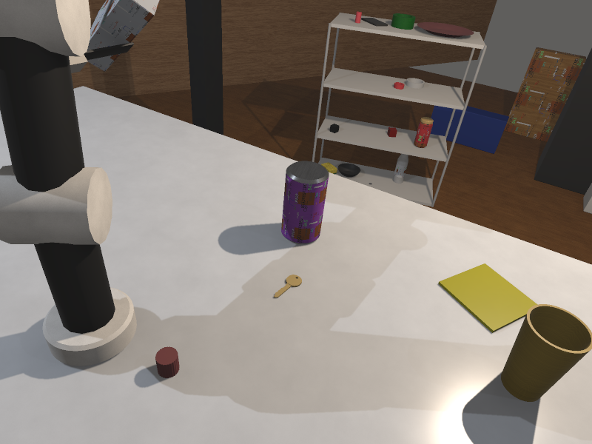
Query: How far off is the can at pixel column 304, row 201 from whoever took this picture?
[A] 0.642m [B] 0.425m
Result: A
Query: So which is further, the key at pixel column 289, row 283 or the cup at pixel column 542, row 357?
[A] the cup [B] the key
Result: B
Query: How long would a straight line from the cup at pixel column 542, row 357 to the key at pixel column 289, row 283 be?
[A] 0.176m [B] 0.321m
Result: B
